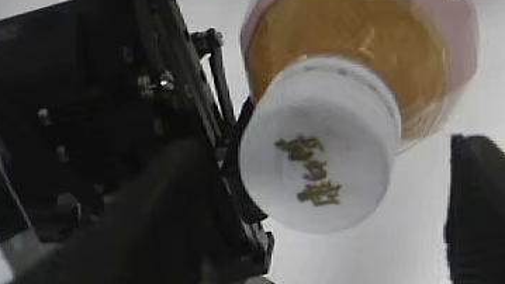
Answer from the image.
> Would moving the gripper 0.9 inches in its pointing direction leave it still before the bottle?
yes
> What is the Euclidean distance from the gripper fingertips to the cap? [inches] Digits only.
0.4
> How far must I translate sideways so my jaws align with the bottle? [inches]
right by 0.3
